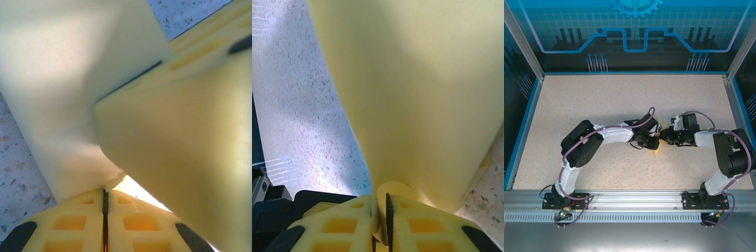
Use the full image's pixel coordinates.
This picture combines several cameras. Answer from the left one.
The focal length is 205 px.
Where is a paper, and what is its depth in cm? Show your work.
Position in the image: (56, 78)
Edge pixels: (8, 105), (158, 25)
Span in pixels = √((158 − 8)² + (105 − 25)²) = 170 px
Real span ≈ 5.5 cm
Distance = focal length × real span ÷ span in pixels = 205 × 5.5 ÷ 170 = 6.6 cm
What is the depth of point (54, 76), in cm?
6.4
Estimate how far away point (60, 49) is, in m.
0.061
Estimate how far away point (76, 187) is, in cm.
8.3
